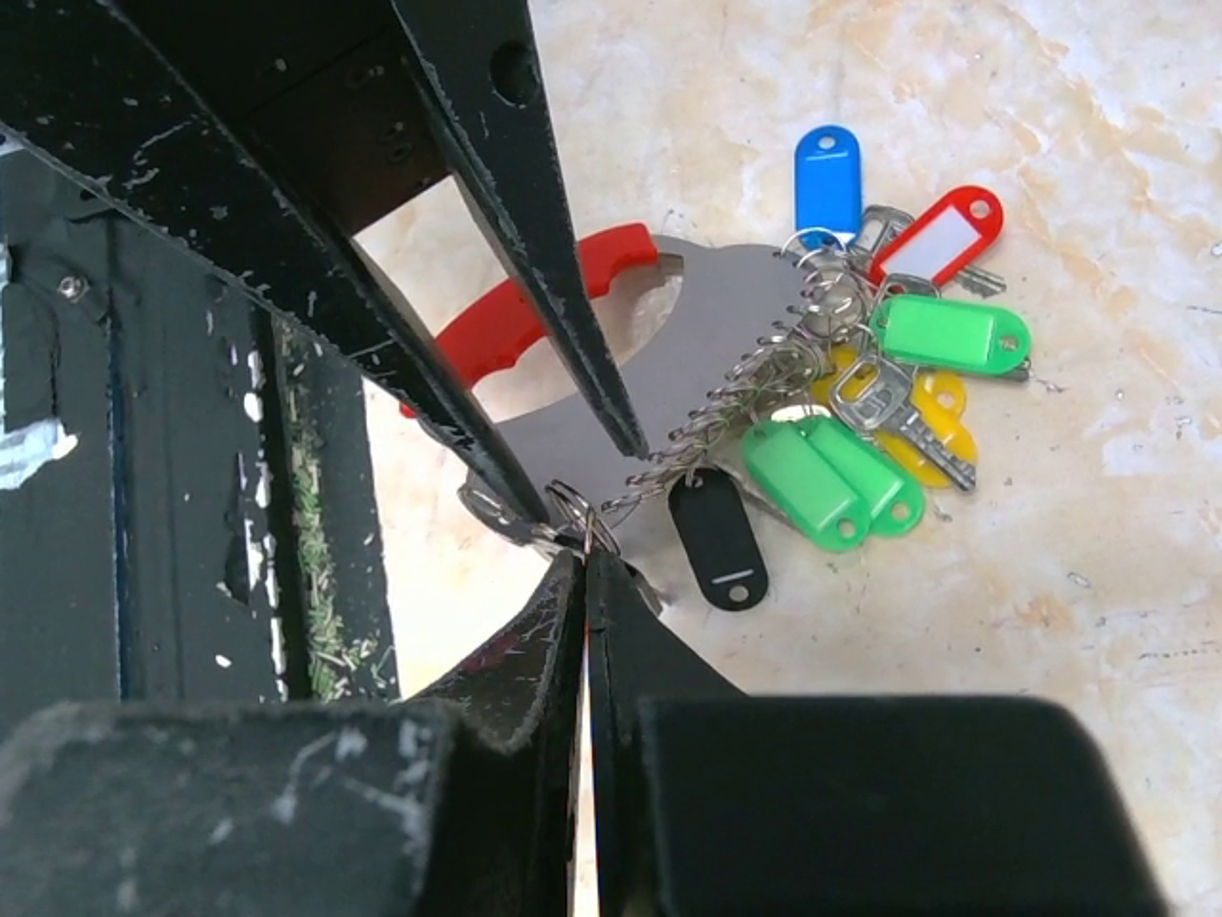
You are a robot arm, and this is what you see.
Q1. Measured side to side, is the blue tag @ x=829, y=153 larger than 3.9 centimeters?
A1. No

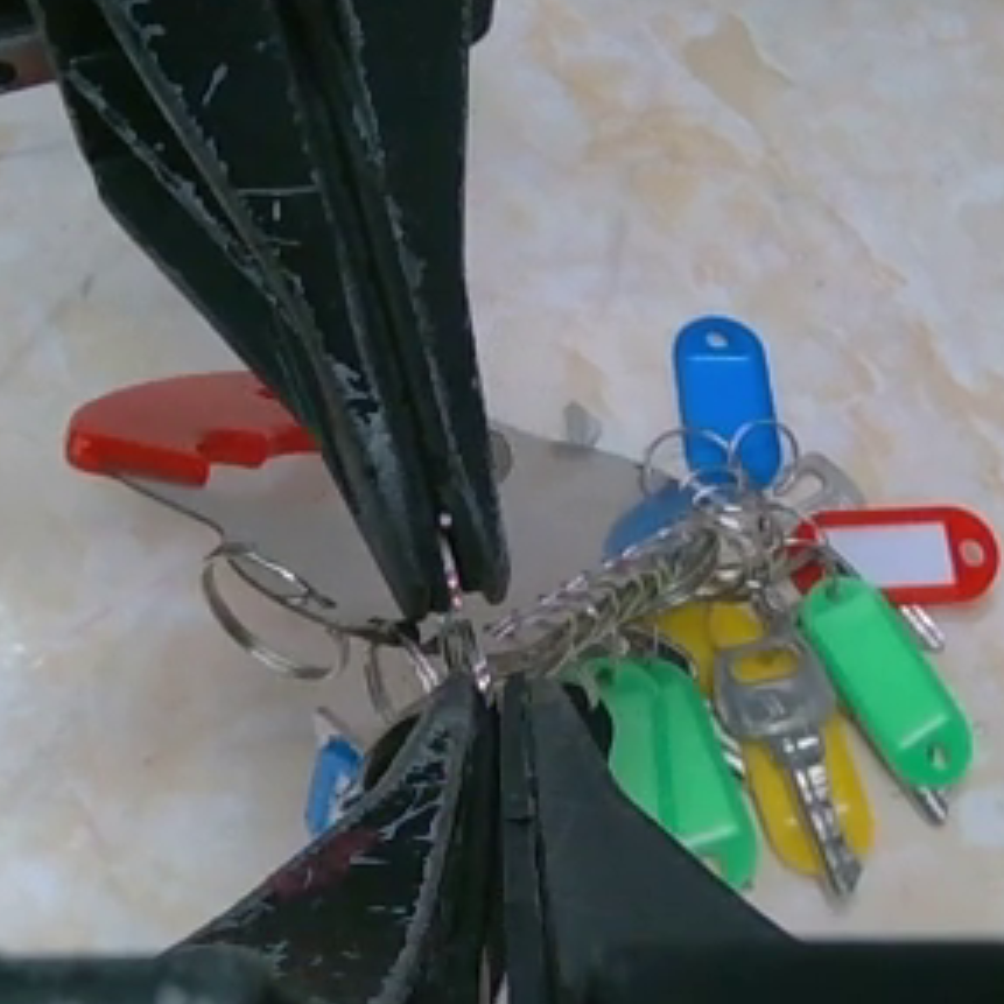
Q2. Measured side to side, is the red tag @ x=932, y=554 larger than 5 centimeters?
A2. No

